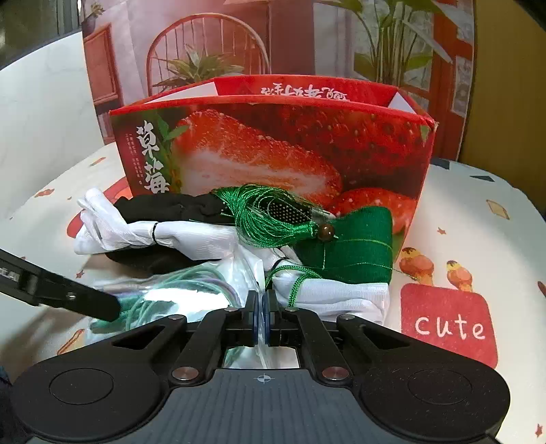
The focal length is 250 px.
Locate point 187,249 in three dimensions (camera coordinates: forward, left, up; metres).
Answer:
(0.192, 0.058, -0.008)

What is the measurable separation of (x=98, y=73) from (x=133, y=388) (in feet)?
3.466

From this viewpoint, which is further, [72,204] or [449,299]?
[72,204]

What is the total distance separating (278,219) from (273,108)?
0.254ft

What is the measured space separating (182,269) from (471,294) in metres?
0.253

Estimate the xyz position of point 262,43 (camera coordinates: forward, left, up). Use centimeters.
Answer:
(49.2, -0.2, 47.6)

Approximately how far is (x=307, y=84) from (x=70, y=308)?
387 mm

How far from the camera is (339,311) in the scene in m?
0.136

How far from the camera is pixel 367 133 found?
144 mm

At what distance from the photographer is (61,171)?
0.917 meters

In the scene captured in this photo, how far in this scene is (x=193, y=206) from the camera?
208 mm

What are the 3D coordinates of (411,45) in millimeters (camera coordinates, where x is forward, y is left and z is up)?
(369, -332, 429)

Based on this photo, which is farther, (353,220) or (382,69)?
(382,69)

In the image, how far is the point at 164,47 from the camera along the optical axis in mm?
553

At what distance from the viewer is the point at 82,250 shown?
0.212 m

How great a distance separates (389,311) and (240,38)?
2.173 ft

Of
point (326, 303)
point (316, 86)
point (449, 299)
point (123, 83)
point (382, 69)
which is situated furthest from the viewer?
point (123, 83)

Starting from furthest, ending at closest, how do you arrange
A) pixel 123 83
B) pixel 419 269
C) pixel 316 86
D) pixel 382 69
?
1. pixel 123 83
2. pixel 382 69
3. pixel 316 86
4. pixel 419 269

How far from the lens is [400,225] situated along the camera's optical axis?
17.6cm

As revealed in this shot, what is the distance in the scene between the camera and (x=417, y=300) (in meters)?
0.173

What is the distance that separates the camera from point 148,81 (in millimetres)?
642

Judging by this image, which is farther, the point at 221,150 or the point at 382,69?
the point at 382,69

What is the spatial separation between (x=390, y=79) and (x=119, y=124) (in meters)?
0.556
